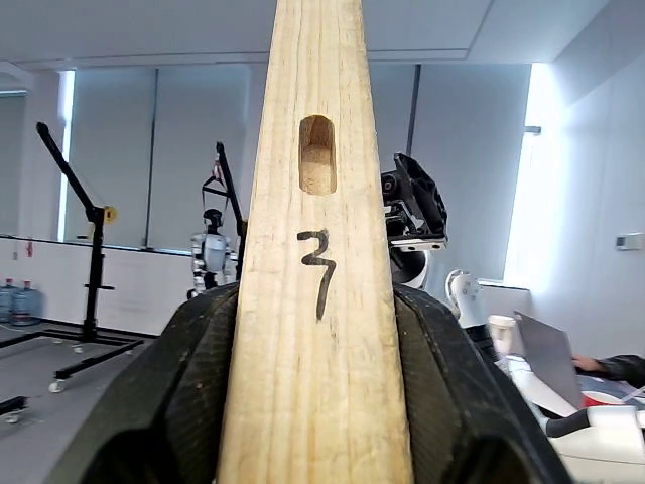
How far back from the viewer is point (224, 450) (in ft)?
0.21

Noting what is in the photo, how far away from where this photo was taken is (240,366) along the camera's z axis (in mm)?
69

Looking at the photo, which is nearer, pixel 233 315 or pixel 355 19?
pixel 233 315

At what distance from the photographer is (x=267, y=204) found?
88mm

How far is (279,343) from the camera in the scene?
0.07 m

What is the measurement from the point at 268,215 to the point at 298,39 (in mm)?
78

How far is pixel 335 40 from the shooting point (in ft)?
0.38

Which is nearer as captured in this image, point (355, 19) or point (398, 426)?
point (398, 426)

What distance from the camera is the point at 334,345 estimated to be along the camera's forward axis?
2.81 inches

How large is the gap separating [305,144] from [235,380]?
0.08 metres

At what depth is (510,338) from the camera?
1.10 metres

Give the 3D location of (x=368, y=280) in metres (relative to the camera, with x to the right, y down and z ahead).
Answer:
(0.012, 0.004, 0.079)

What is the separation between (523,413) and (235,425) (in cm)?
5.4

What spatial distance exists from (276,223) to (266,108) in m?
0.04

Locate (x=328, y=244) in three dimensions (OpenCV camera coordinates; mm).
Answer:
(2, -5, 83)

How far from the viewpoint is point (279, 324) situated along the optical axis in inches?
2.88

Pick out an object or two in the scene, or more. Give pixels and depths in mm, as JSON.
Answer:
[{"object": "loose wooden leg", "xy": [319, 251], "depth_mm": 82}]
